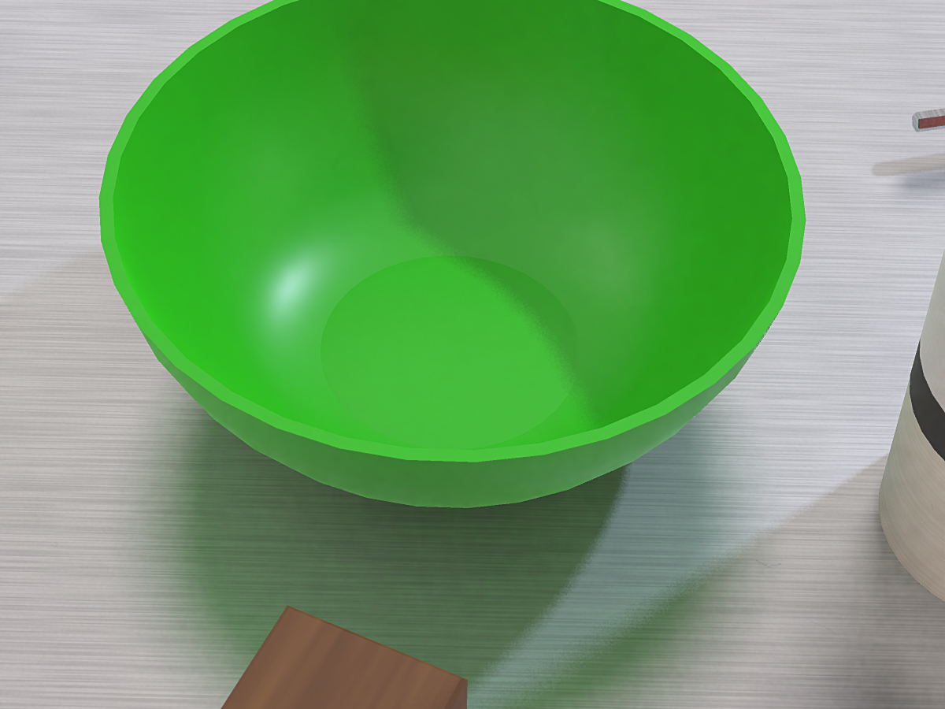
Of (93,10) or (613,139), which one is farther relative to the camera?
(93,10)

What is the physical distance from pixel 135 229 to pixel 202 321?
2.8 centimetres

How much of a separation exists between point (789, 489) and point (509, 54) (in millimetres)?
129

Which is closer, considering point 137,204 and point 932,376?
point 932,376

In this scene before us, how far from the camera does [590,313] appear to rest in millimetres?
499

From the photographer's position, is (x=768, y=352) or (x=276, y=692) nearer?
(x=276, y=692)

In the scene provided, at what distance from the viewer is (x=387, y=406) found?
0.479m

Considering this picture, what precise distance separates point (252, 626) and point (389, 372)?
7.5 centimetres

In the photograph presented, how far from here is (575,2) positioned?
499 millimetres

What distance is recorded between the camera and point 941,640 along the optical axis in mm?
444

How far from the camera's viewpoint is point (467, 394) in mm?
482

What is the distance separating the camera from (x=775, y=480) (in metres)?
0.472

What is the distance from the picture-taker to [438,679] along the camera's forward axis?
380mm

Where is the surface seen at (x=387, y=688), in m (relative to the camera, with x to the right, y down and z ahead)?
(-0.016, 0.061, 0.379)

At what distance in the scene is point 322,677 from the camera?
38.0cm

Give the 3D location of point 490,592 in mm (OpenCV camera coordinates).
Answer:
(4, 52, 450)

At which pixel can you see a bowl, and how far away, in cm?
(452, 238), 51.5 cm

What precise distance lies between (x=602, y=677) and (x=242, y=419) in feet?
0.311
